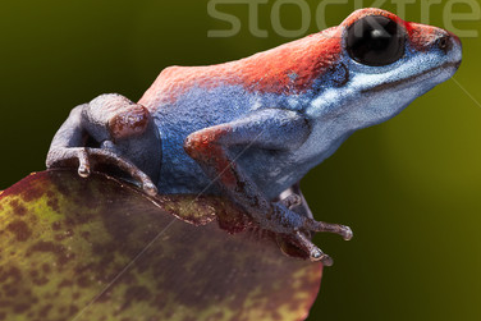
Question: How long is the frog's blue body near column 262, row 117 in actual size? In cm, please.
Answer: 2.1 centimetres

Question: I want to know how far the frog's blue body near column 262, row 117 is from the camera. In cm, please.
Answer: 5.9 centimetres

